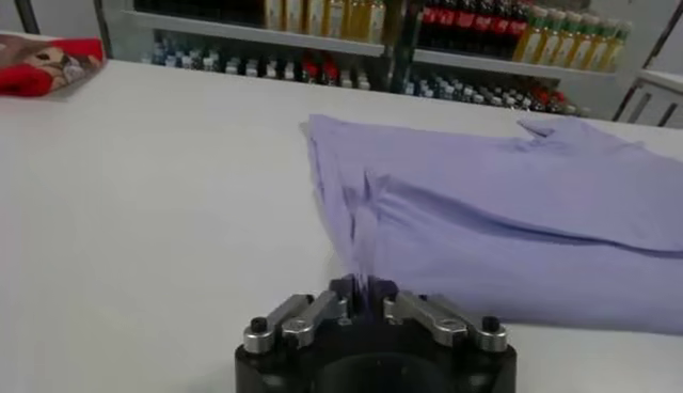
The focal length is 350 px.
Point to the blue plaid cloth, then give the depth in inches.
not visible
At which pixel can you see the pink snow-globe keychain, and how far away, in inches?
can't see any pink snow-globe keychain
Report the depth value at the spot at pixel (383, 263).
around 9.9 in
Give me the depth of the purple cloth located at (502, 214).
around 12.9 in
